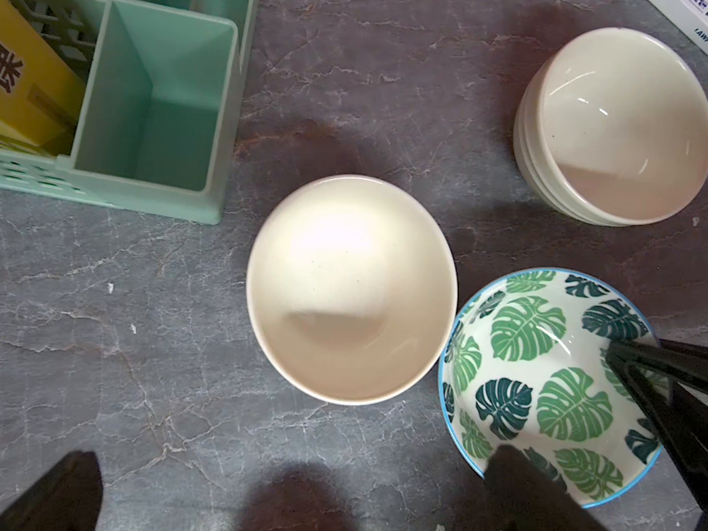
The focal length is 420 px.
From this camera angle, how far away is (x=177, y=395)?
10.29 inches

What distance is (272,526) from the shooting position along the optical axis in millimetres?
272

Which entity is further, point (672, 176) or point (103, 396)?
point (672, 176)

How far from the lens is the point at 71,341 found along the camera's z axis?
0.808ft

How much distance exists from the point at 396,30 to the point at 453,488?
302mm

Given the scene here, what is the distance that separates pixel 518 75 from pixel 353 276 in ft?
0.640

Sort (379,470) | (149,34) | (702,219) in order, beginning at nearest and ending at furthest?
1. (149,34)
2. (379,470)
3. (702,219)

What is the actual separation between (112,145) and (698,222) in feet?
1.372

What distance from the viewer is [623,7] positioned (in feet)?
1.173

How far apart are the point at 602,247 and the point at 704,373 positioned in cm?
13.0

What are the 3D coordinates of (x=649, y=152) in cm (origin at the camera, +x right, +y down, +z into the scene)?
(19.5, -7.3, 31.3)

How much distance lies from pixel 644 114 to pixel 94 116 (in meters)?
0.344

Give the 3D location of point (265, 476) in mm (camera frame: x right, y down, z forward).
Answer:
(-58, 125, 273)

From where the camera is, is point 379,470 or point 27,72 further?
point 379,470

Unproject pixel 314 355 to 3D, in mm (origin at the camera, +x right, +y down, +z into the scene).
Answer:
(-26, 50, 257)

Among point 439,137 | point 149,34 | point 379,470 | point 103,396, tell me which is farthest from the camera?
point 439,137

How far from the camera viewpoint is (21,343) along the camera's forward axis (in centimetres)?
23.9

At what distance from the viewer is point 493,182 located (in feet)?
1.059

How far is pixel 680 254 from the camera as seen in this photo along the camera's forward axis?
13.99 inches

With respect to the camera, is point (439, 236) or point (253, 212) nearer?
point (439, 236)

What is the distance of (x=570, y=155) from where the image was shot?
331mm

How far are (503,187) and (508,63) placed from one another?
91mm

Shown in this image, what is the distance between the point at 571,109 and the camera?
1.068 ft
